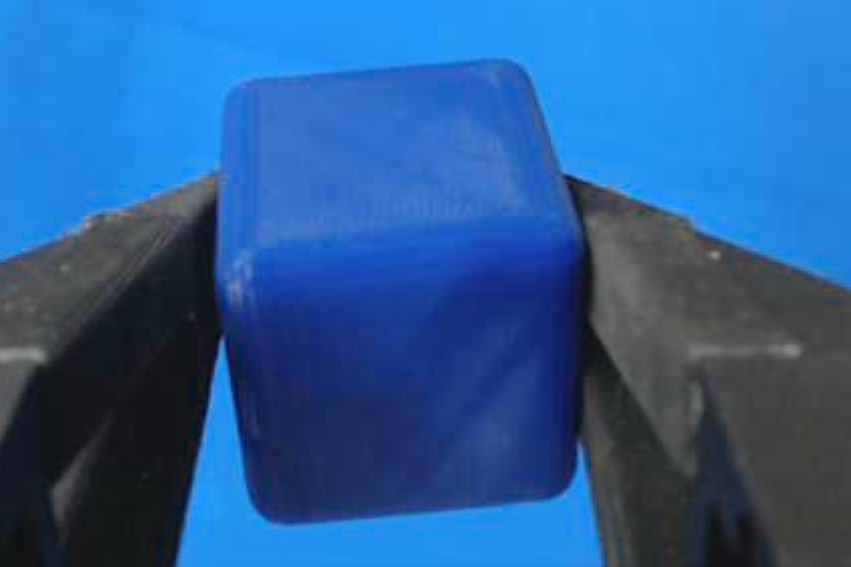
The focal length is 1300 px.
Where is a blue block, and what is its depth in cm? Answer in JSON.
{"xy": [399, 287], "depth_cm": 11.4}
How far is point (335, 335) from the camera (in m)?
0.117
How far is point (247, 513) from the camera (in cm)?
44.4
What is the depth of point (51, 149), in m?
0.508
